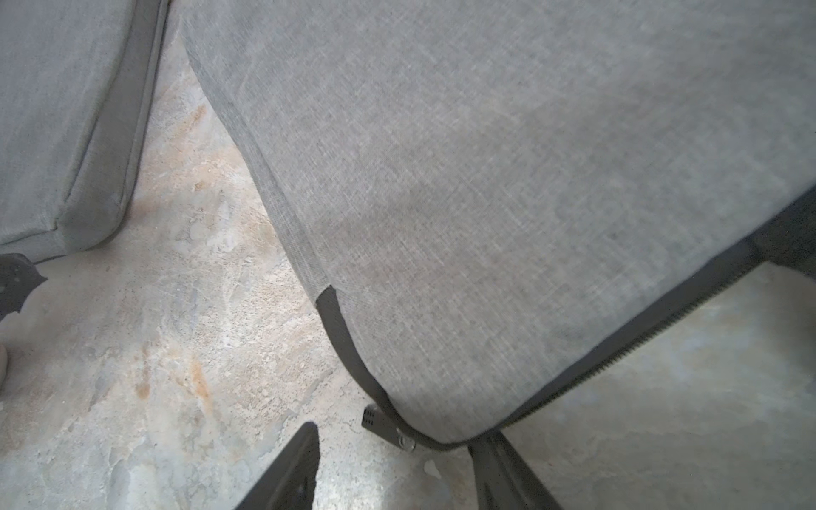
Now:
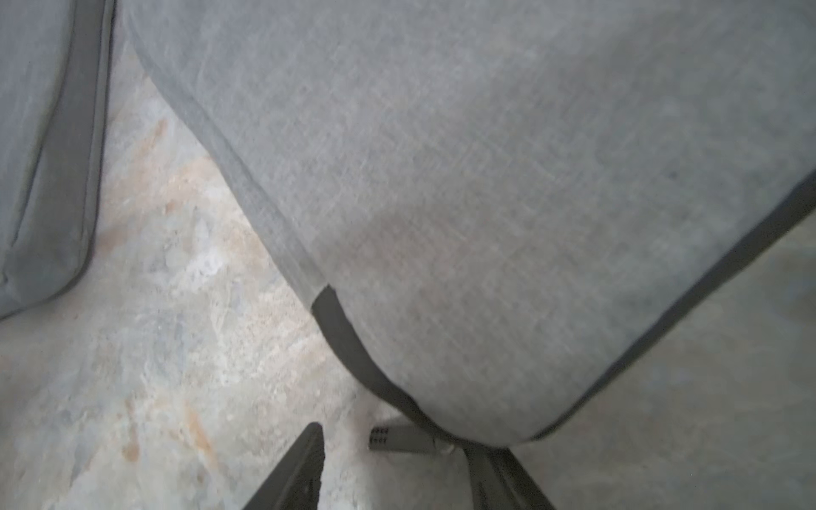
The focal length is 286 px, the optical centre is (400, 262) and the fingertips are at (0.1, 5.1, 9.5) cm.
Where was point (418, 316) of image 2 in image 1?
[394, 320]
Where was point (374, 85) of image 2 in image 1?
[387, 124]
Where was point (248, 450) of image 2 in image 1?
[239, 403]
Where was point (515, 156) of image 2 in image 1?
[492, 201]
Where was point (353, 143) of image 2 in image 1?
[363, 170]
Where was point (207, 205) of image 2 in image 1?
[231, 190]
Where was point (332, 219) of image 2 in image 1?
[339, 231]
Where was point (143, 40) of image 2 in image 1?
[195, 45]
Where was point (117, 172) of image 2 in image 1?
[157, 147]
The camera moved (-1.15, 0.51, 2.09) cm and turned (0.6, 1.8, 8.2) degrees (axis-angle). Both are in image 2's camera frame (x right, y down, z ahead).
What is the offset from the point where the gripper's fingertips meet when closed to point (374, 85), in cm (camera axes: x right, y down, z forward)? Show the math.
Same point in image 1: (387, 124)
Lens distortion: small
Without the rotation = (387, 124) rotated by (-0.6, -1.8, -8.2) degrees = (359, 131)
Parallax in y = 131 − 85 = 46 px
Pixels from centre = 131 − 262 = -131 px
Depth = (focal length × move down − pixels from centre × move ahead) / parallax = (286 × 0.51 − (-131) × 2.09) / 46 = (145.86 − (-273.79)) / 46 = 419.65 / 46 = 9.1 cm
Right of the camera ≈ -0.8 cm
Down from the camera ≈ -5.3 cm
From the fingertips = (right, down, depth) − fingertips = (-0.8, -5.3, 9.1) − (0.1, 5.1, 9.5) = (-0.9, -10.4, -0.4) cm
Between the fingers? no
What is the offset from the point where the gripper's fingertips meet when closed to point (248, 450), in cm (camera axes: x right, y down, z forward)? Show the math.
Same point in image 1: (239, 403)
Lens distortion: small
Without the rotation = (239, 403) rotated by (-0.6, -1.8, -8.2) degrees = (249, 432)
Parallax in y = 432 − 450 = -18 px
Pixels from centre = 432 − 262 = 170 px
Depth = (focal length × move down − pixels from centre × move ahead) / parallax = (286 × 0.51 − 170 × 2.09) / (-18) = (145.86 − 355.3) / (-18) = -209.44 / (-18) = 11.6 cm
Right of the camera ≈ -6.1 cm
Down from the camera ≈ 7.1 cm
From the fingertips = (right, down, depth) − fingertips = (-6.1, 7.1, 11.6) − (0.1, 5.1, 9.5) = (-6.2, 2.0, 2.1) cm
Between the fingers? no
